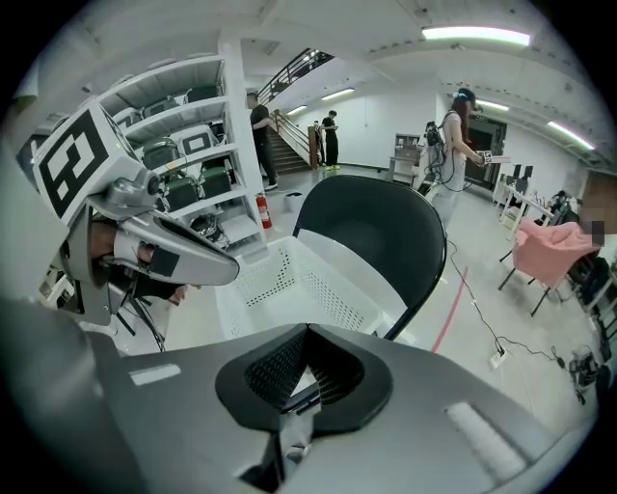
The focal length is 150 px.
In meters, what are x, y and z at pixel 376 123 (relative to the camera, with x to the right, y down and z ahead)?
(1.832, -3.428, 2.984)

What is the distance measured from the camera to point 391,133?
2817mm

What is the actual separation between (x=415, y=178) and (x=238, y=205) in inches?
144.44

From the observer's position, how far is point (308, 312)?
1.508 ft

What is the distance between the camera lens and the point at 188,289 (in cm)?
108.9

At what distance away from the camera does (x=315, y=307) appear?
0.464 meters

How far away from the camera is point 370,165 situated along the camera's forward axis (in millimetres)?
3759

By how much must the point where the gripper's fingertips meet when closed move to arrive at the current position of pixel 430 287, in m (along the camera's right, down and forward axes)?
(0.216, 0.009, 0.098)

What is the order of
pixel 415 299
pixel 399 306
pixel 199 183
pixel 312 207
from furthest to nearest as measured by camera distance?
pixel 199 183
pixel 312 207
pixel 399 306
pixel 415 299

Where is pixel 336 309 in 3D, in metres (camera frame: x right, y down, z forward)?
(0.074, 0.152, 0.363)

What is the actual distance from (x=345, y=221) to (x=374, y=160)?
4.458 metres

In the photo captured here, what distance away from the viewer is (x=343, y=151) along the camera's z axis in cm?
427.3

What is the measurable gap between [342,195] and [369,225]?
0.114 metres

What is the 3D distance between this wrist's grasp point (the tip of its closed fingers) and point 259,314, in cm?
42.2

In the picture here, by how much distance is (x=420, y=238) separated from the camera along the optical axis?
22.3 cm

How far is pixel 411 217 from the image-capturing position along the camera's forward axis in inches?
9.36

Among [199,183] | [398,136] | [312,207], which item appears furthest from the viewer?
[398,136]

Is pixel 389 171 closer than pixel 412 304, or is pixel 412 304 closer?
pixel 412 304

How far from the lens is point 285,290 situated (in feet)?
1.731

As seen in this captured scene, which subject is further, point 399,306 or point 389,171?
point 389,171

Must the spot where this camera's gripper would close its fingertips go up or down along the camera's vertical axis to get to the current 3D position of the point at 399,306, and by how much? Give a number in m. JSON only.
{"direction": "down", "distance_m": 0.057}

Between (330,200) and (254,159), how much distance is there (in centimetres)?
156.8

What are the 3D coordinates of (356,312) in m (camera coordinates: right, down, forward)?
(0.101, 0.130, 0.289)

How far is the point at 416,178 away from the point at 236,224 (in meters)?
3.750

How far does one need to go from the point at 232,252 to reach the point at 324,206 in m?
1.384

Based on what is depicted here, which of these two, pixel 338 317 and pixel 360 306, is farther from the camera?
pixel 338 317

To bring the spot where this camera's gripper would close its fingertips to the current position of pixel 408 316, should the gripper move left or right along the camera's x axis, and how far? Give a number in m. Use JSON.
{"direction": "right", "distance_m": 0.196}
